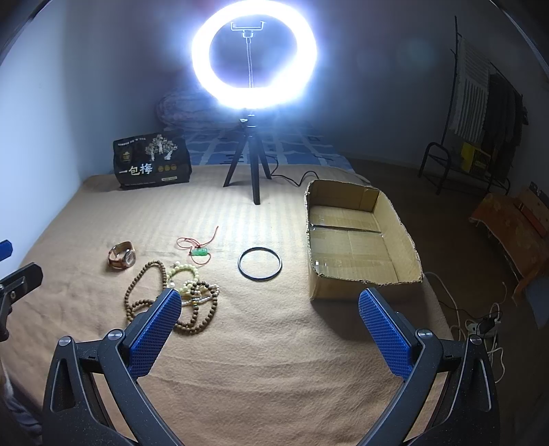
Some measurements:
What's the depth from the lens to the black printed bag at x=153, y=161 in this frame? Around 20.1 in.
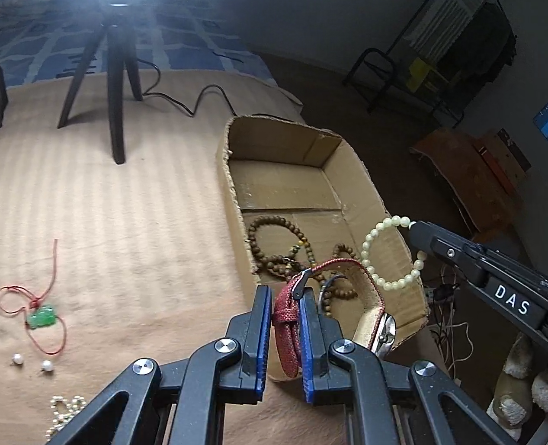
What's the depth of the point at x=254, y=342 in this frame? Around 3.2 in.
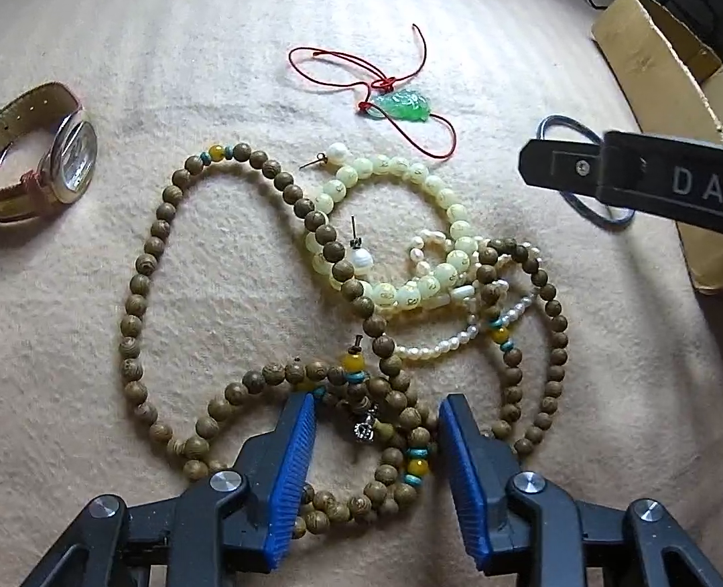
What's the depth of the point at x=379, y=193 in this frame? Around 5.9 in.
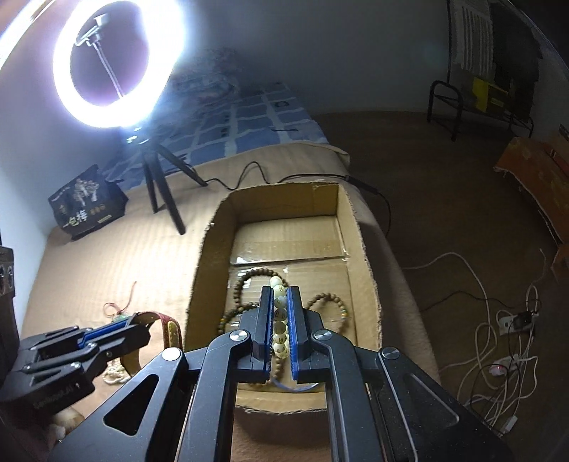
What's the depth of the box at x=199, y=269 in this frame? Around 9.1 in.
